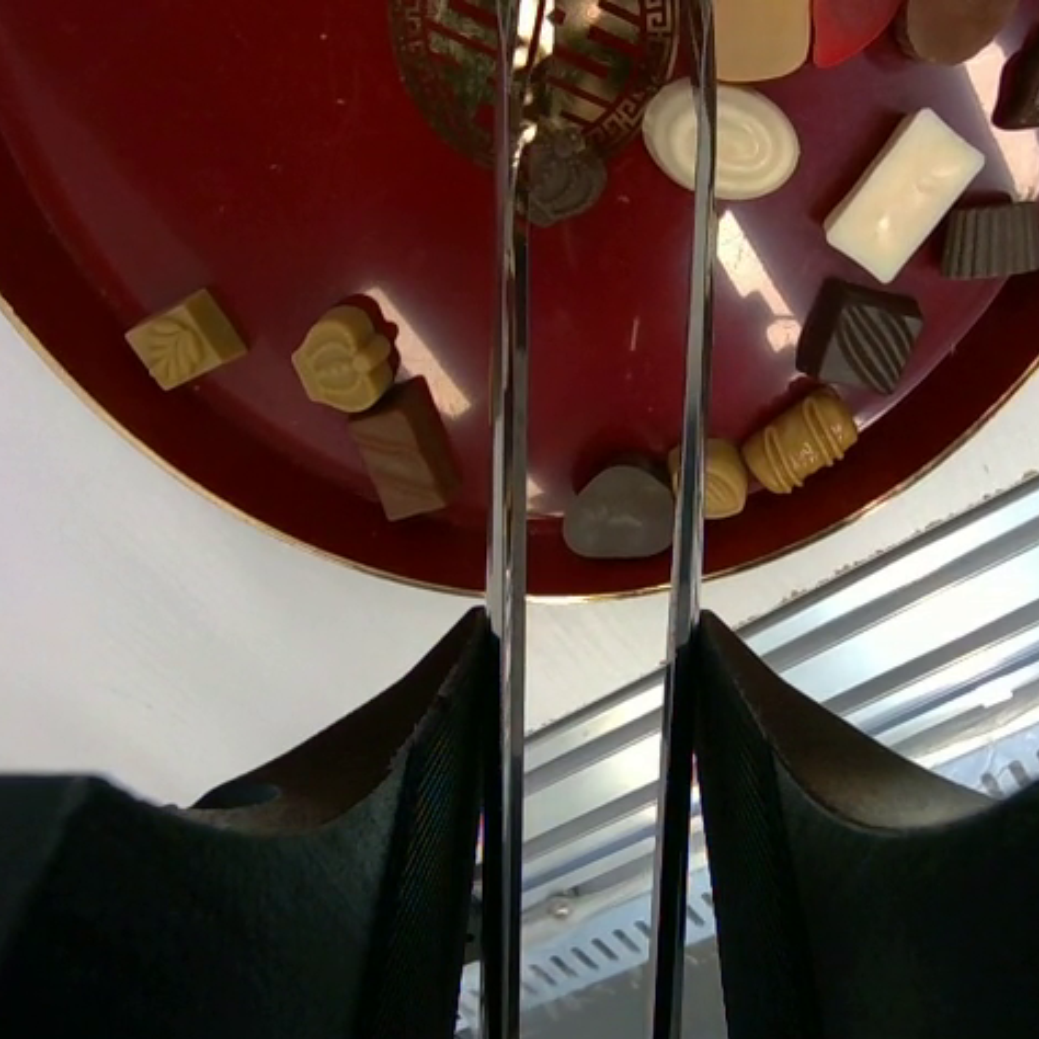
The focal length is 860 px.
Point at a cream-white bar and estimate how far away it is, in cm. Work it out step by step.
Location: (926, 165)
Endpoints: (869, 167), (937, 222)
Span in the image = √((937 - 869)² + (222 - 167)²) = 87 px
True span ≈ 2.2 cm
Depth = focal length · true span / span in the image = 860 · 2.2 / 87 = 21.7 cm
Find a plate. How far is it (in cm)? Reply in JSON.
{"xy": [121, 158], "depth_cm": 22.1}
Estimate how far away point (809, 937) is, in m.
0.064
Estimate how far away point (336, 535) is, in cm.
25.3
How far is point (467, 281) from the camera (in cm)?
23.4
